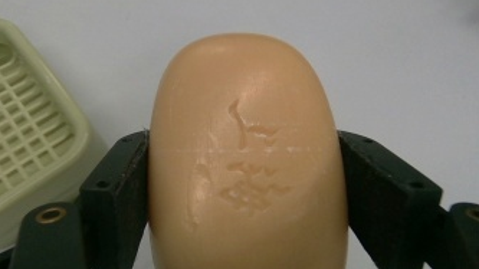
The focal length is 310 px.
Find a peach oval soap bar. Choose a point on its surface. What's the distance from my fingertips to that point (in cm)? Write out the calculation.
Where the fingertips would meet: pixel (236, 156), depth ~ 11.4 cm
Peach oval soap bar: pixel (249, 213), depth ~ 7.3 cm
Forward = object depth - fingertip depth = 7.3 - 11.4 = -4.1 cm
Right of the fingertips ~ 0.0 cm
Down from the fingertips ~ 1.1 cm
Total distance = sqrt(forward**2 + right**2 + down**2) = sqrt((-4.1)**2 + 0.0**2 + 1.1**2) = 4.2 cm
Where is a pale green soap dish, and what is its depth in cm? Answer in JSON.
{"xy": [5, 148], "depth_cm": 17.3}
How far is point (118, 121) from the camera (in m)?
0.200
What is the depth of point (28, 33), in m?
0.230
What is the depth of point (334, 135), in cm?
8.6
